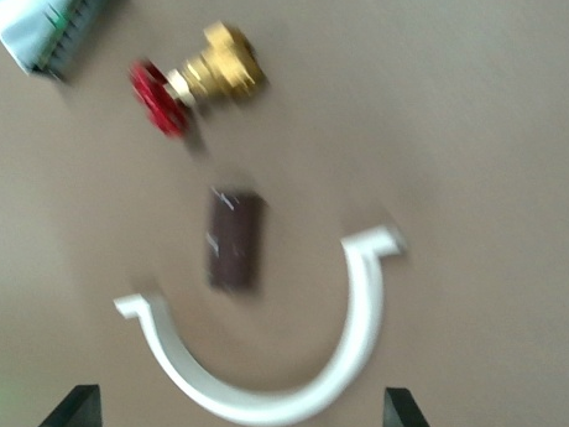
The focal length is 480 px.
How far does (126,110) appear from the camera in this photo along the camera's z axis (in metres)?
0.36

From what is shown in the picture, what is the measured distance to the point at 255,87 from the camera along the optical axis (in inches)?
12.17

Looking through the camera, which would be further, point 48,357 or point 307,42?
point 48,357

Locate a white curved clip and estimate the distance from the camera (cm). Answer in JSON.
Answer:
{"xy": [269, 409], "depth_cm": 27.9}

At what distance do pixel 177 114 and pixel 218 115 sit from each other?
28 millimetres

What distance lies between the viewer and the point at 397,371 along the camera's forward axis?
0.27 meters

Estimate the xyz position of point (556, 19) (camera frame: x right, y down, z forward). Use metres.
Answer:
(0.131, -0.094, 0.237)

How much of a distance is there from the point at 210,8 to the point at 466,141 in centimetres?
18.9

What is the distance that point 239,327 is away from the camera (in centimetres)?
31.5

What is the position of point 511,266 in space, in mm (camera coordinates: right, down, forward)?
(116, 27, 245)

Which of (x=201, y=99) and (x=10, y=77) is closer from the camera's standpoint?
(x=201, y=99)

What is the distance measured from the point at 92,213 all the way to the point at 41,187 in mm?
63

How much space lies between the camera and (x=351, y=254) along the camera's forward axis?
0.835ft

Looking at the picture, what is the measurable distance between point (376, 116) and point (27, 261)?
1.049 feet

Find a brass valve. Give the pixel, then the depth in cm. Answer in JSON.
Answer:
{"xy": [201, 78], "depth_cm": 29.6}

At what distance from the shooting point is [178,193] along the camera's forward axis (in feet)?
1.10

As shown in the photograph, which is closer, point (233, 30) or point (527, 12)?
point (527, 12)

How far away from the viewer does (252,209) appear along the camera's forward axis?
0.983ft

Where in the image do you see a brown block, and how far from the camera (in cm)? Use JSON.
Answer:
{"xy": [233, 239], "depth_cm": 28.8}

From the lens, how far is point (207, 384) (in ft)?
1.02
